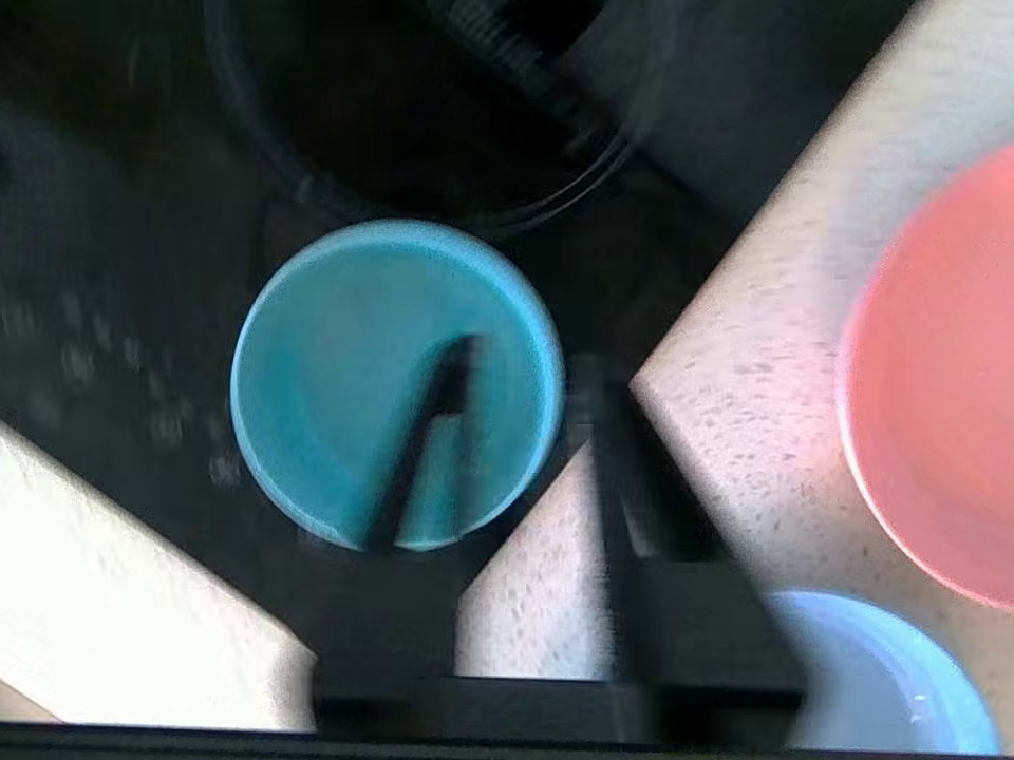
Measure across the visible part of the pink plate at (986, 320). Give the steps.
True size: about 17.2 cm
Edges: (986, 159), (986, 601)
Size in the image = 601 - 159 = 442 px
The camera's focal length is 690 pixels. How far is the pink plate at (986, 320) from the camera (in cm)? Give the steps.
Distance from the camera = focal length * true size / size in the image = 690 * 17.2 / 442 = 26.9 cm
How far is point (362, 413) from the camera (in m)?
0.279
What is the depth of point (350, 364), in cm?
27.6
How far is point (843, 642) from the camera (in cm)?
28.4
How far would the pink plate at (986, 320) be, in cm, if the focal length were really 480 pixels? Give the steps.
Distance from the camera = focal length * true size / size in the image = 480 * 17.2 / 442 = 18.7 cm
